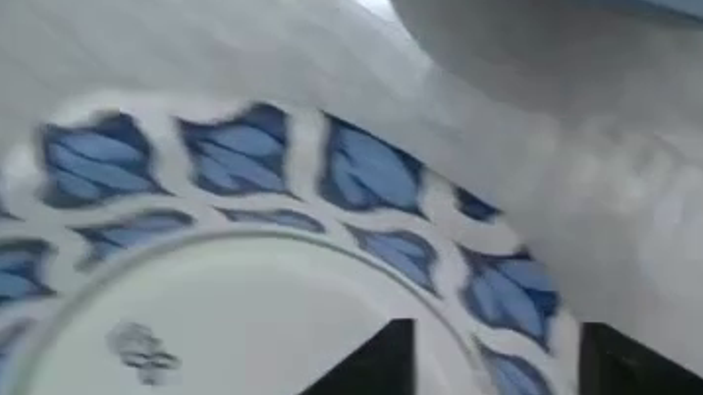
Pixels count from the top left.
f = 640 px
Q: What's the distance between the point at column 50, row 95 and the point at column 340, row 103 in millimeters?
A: Somewhere around 70 millimetres.
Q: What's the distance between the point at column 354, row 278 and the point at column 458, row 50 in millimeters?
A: Somewhere around 61 millimetres.
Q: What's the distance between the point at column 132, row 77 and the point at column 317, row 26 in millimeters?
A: Somewhere around 47 millimetres.
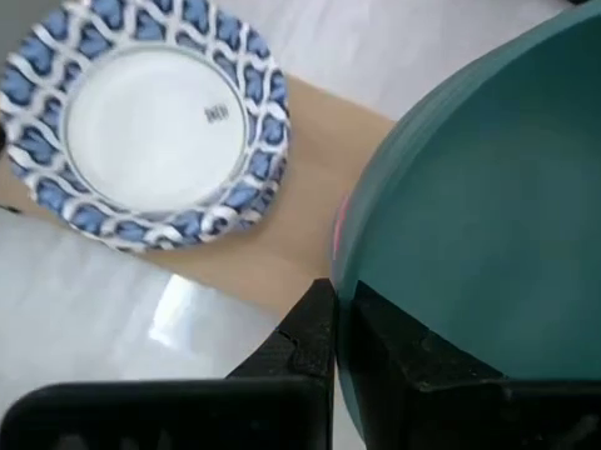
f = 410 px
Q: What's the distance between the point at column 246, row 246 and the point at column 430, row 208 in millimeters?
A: Somewhere around 214 millimetres.
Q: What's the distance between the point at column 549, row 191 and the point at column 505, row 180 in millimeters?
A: Somewhere around 21 millimetres.
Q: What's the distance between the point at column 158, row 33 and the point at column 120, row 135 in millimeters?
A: Somewhere around 81 millimetres.
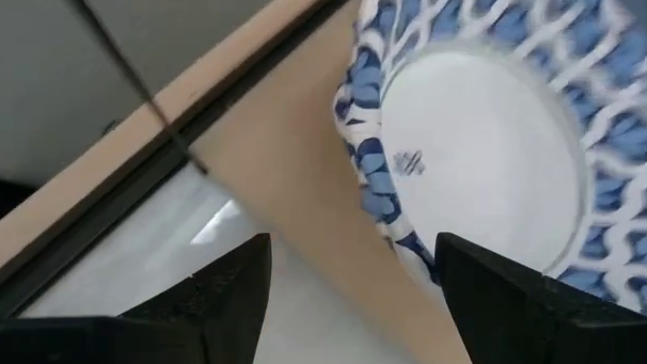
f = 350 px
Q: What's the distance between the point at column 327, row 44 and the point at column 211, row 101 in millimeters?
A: Somewhere around 82 millimetres.
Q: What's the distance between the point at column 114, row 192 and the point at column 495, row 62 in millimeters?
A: Somewhere around 230 millimetres.
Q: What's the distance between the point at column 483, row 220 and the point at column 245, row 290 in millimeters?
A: Somewhere around 144 millimetres.
